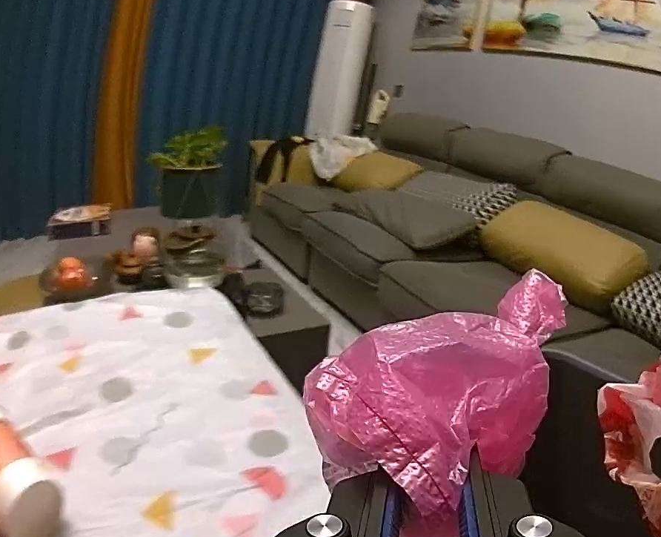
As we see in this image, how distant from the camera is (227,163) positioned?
128.12 inches

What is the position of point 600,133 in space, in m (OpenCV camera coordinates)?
(1.194, -0.669, 1.750)

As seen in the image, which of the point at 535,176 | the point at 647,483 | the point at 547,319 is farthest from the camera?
the point at 535,176

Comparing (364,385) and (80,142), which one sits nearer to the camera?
(364,385)

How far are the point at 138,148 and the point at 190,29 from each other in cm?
88.4

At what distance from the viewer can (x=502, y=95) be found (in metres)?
2.254

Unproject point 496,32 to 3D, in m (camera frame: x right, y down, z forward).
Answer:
(0.865, -1.405, 2.241)

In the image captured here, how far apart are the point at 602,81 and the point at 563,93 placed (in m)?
0.227

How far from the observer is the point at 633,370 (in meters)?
0.972

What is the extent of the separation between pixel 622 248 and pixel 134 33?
3083 millimetres

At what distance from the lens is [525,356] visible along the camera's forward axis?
4.33 inches

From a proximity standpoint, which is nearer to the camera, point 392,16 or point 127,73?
point 127,73

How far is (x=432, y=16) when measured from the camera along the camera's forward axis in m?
2.677

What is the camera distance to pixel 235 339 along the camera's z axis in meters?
0.475

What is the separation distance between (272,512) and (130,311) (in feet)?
1.085

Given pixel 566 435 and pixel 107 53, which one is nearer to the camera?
pixel 566 435

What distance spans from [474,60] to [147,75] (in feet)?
6.921

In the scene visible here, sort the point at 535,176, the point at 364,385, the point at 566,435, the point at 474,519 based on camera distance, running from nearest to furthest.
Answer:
1. the point at 474,519
2. the point at 364,385
3. the point at 566,435
4. the point at 535,176

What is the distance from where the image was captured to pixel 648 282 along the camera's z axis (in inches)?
48.51

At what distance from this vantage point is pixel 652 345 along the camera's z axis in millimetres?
1119

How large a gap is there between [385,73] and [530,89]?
1353 mm

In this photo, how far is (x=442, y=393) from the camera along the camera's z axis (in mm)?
96

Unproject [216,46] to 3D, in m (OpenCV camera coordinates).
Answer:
(-0.869, -1.570, 2.870)
